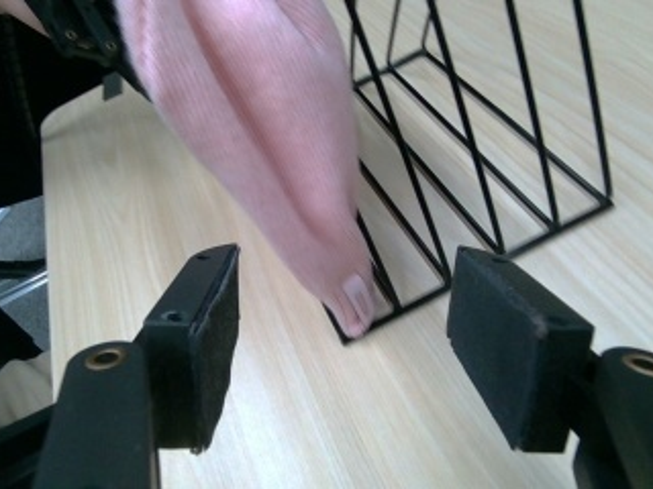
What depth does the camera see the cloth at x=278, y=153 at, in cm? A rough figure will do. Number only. 16
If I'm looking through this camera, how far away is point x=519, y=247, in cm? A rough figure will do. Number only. 24
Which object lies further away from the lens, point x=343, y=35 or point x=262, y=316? point x=343, y=35
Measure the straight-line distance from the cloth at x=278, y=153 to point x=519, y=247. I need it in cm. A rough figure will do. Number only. 15
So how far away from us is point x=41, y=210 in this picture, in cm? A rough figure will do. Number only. 140
